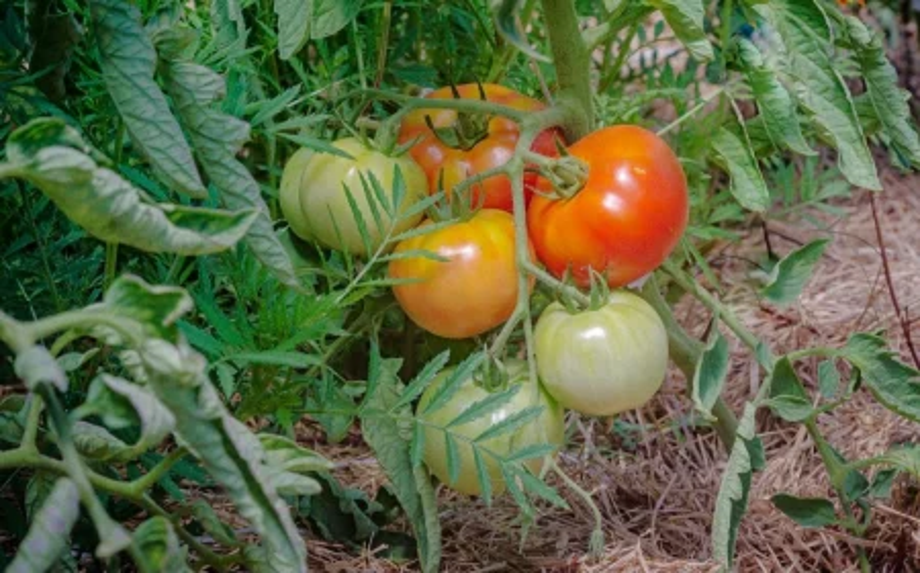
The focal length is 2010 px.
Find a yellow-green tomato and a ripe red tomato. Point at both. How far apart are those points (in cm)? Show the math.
Yellow-green tomato: pixel (332, 203), depth ~ 93.2 cm
Ripe red tomato: pixel (481, 150), depth ~ 95.1 cm
Offset in the image plane ~ 7.4 cm
Depth offset = 95.1 - 93.2 = 1.9 cm
Distance = sqrt(offset in the image plane**2 + depth offset**2) = sqrt(7.4**2 + 1.9**2) = 7.6 cm
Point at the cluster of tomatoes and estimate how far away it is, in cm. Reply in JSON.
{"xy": [489, 269], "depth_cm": 90.3}
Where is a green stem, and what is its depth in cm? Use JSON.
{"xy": [589, 504], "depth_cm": 89.1}
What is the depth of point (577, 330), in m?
0.89
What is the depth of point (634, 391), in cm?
89.6
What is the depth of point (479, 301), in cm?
90.9
